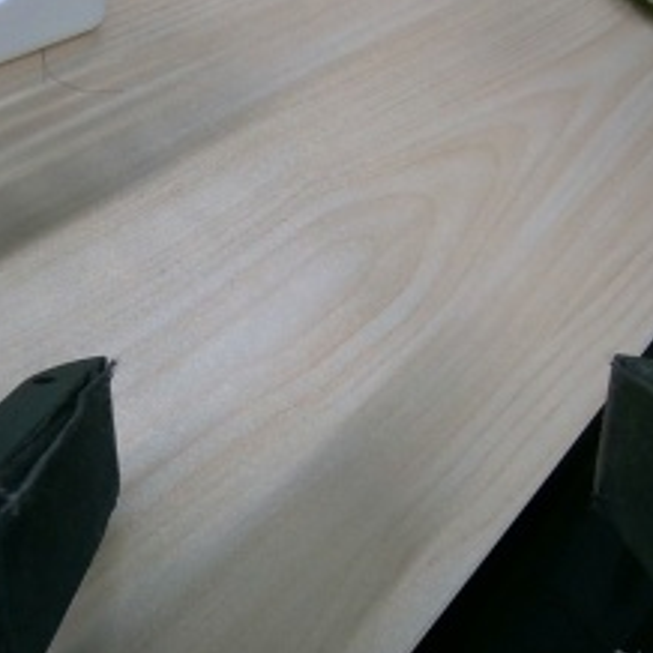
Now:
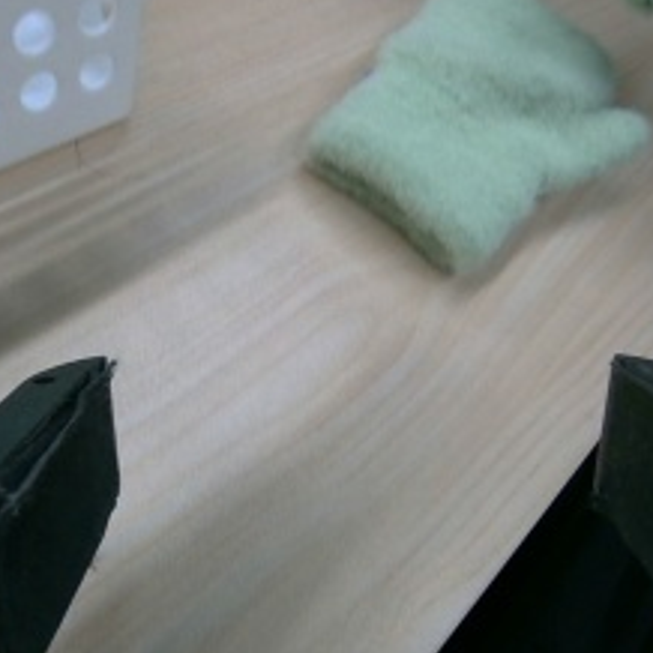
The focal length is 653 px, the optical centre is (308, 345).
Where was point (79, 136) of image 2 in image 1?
[45, 43]
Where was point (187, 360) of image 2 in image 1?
[166, 290]
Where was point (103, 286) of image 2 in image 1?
[72, 207]
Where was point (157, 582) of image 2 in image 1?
[131, 532]
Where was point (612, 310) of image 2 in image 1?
[635, 243]
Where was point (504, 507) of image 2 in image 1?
[519, 452]
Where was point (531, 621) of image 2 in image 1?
[540, 578]
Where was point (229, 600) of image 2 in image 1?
[213, 552]
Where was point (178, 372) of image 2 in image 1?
[156, 303]
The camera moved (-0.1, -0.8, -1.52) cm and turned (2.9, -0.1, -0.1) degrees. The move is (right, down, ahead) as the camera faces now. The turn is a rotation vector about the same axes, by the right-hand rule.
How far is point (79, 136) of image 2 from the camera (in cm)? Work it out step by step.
In image 1: (45, 43)
Lens distortion: small
With the camera's turn undone = (45, 43) rotated by (-2.9, 0.1, 0.1) degrees = (52, 82)
Disparity in y = 82 - 136 = -54 px
Pixels from centre = 82 - 345 = -263 px
Depth = (focal length * move down - pixels from centre * move ahead) / disparity = (653 * (-0.8) - (-263) * (-1.52)) / (-54) = (-522.4 - 399.76) / (-54) = -922.16 / (-54) = 17.1 cm
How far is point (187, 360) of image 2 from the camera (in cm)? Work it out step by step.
In image 1: (166, 290)
Lens distortion: small
With the camera's turn undone = (166, 290) rotated by (-2.9, 0.1, 0.1) degrees = (168, 323)
Disparity in y = 323 - 360 = -37 px
Pixels from centre = 323 - 345 = -22 px
Depth = (focal length * move down - pixels from centre * move ahead) / disparity = (653 * (-0.8) - (-22) * (-1.52)) / (-37) = (-522.4 - 33.44) / (-37) = -555.84 / (-37) = 15.0 cm
